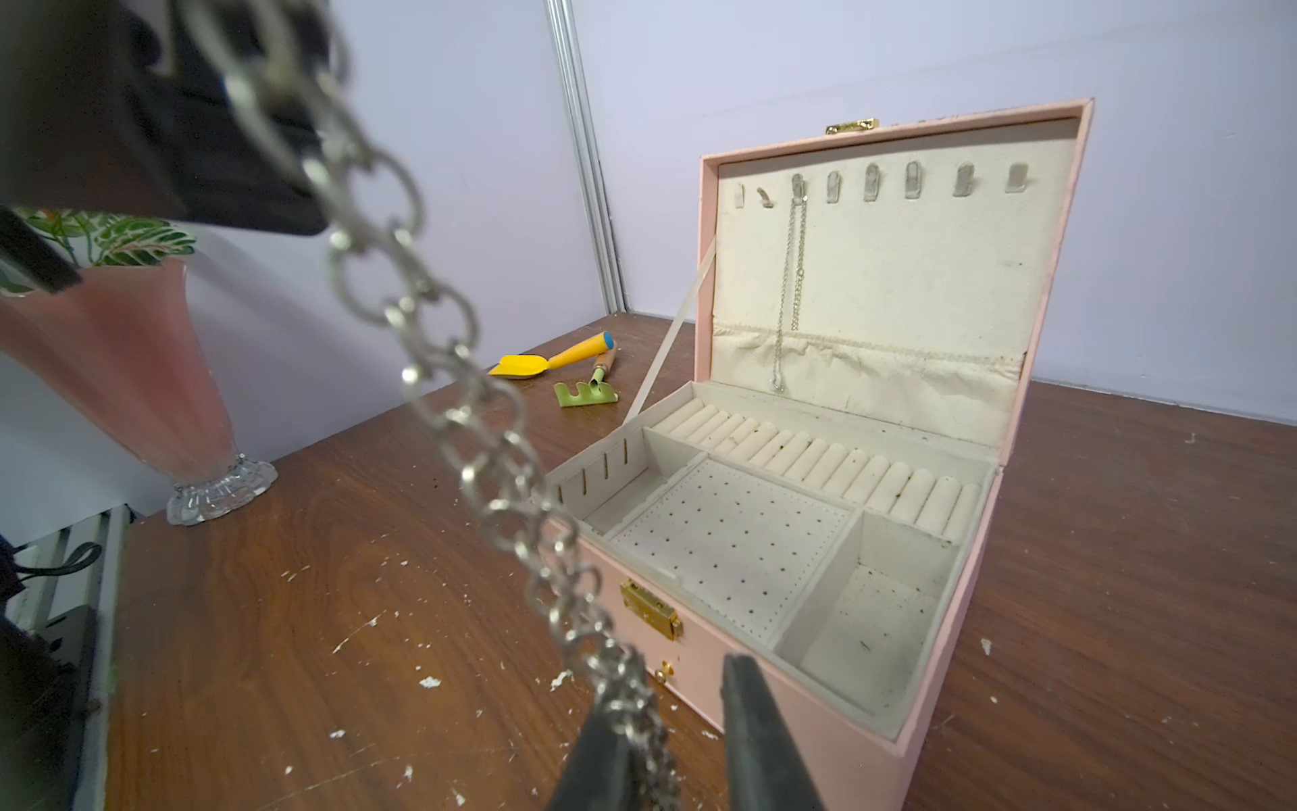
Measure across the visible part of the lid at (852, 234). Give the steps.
Real span ≈ 23.2 cm
Opposite edges: (702, 199), (1050, 282)
Span in the image = √((1050 − 702)² + (282 − 199)²) = 358 px
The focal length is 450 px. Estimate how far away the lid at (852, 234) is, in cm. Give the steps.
Distance = focal length × real span ÷ span in the image = 450 × 23.2 ÷ 358 = 29.2 cm
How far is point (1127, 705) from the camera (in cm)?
22.4
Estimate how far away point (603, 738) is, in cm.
7.2
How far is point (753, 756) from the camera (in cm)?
6.2
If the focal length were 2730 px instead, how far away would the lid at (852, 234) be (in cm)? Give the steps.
Distance = focal length × real span ÷ span in the image = 2730 × 23.2 ÷ 358 = 176.9 cm
